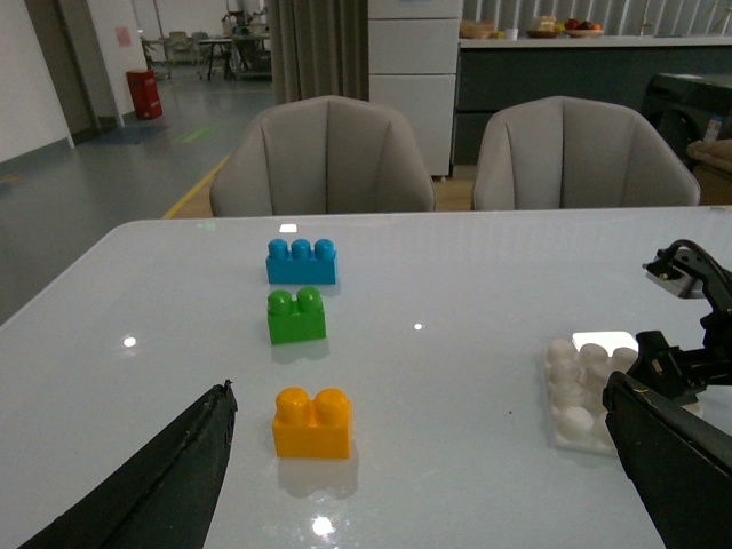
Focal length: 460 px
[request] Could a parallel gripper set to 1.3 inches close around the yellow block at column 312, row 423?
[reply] No.
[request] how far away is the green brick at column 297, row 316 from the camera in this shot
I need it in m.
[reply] Approx. 0.512 metres.
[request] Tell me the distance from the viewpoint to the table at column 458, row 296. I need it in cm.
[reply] Approx. 61.8 centimetres.
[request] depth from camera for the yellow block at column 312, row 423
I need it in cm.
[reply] Approx. 36.9 centimetres.
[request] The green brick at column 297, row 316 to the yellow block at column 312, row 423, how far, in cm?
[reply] Approx. 16.5 centimetres.
